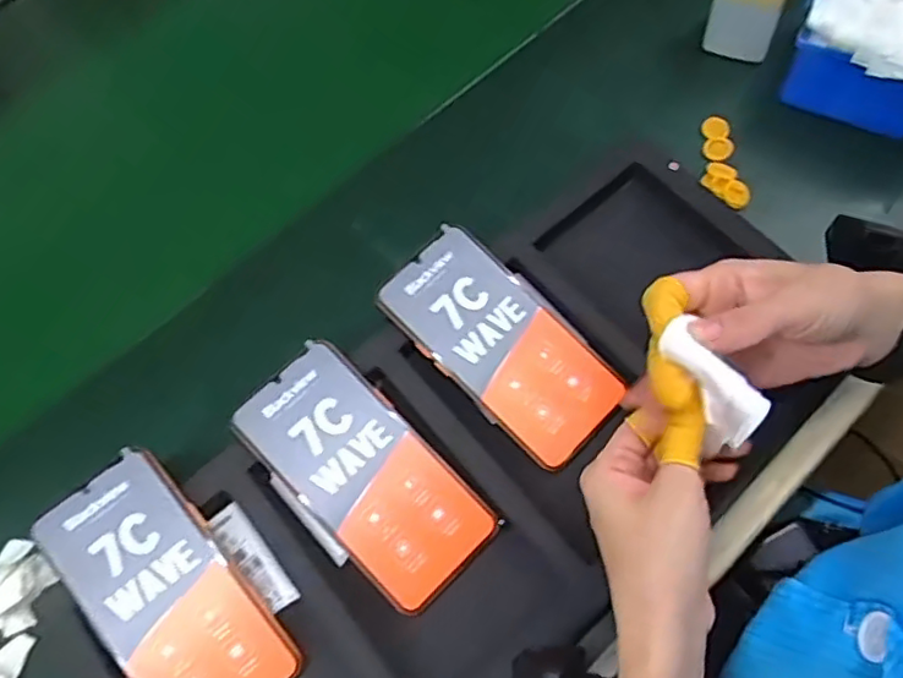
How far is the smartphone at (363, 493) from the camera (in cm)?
43.2
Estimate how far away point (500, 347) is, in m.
0.455
